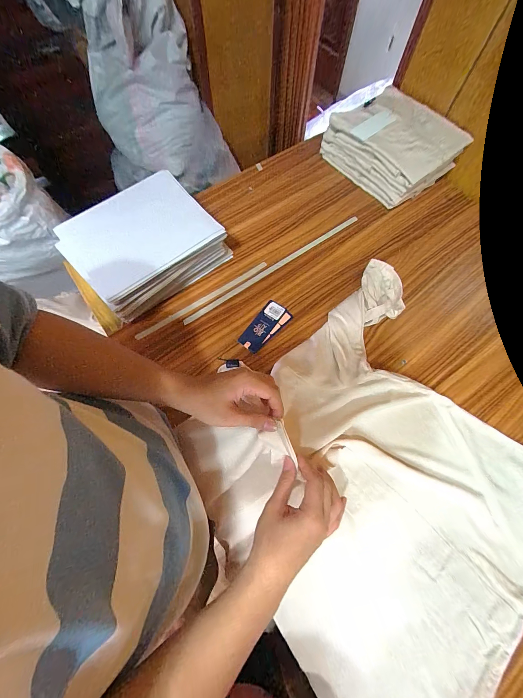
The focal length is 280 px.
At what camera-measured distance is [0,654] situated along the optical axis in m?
0.149

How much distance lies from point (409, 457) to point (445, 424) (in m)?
0.091

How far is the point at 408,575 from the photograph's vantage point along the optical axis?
42.7 centimetres

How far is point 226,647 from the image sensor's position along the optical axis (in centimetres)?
27.3

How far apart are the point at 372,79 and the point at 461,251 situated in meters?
1.842

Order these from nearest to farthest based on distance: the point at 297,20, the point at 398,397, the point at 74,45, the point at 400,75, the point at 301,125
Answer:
1. the point at 398,397
2. the point at 400,75
3. the point at 74,45
4. the point at 297,20
5. the point at 301,125

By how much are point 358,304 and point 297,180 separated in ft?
1.261

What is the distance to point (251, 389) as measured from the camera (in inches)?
14.41

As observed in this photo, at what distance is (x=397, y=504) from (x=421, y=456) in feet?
0.297

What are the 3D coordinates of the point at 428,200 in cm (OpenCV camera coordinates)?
(41.2, -36.5, 69.6)

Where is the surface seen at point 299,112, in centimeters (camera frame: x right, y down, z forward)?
(25.7, -157.8, 188.6)

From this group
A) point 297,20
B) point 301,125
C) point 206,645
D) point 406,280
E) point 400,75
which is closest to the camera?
point 206,645

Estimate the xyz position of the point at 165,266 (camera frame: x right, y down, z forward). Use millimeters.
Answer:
(-176, -151, 518)

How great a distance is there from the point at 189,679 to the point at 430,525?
39.2cm

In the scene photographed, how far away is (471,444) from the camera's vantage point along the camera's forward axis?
491mm

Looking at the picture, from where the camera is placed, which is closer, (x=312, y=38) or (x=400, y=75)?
(x=400, y=75)

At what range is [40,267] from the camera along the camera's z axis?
109.8 centimetres

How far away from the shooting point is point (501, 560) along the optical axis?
17.01 inches

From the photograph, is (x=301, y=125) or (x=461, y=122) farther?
(x=301, y=125)

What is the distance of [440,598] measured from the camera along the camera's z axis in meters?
0.416

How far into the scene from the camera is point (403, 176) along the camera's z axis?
621 millimetres

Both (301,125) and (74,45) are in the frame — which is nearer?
(74,45)

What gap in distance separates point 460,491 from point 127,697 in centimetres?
50.1
